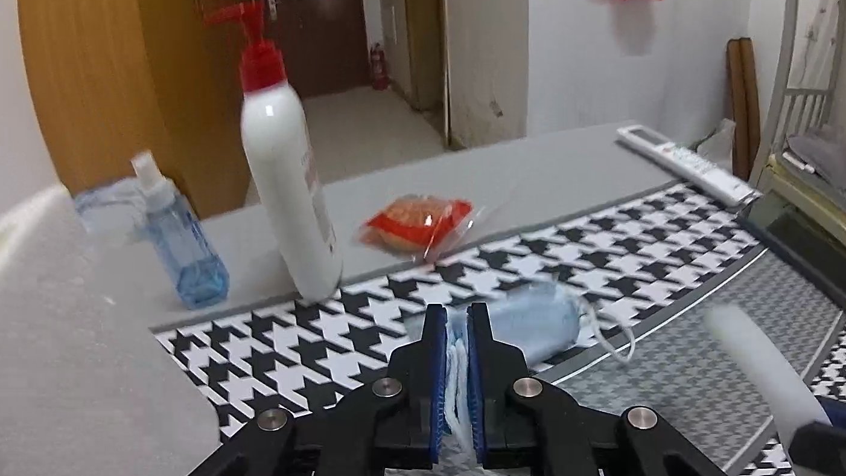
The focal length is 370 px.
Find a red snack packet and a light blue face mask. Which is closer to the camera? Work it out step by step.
Red snack packet: at (416, 221), depth ≈ 28.8 cm
Light blue face mask: at (534, 324), depth ≈ 18.3 cm
Comparison: 18.3 < 28.8
Closer to the camera: light blue face mask
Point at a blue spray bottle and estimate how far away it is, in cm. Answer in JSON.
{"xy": [181, 234], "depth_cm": 21.9}
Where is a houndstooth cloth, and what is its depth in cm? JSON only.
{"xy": [332, 342], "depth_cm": 22.2}
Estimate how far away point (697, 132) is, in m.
1.737
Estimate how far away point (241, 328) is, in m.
0.230
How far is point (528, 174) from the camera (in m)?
0.383
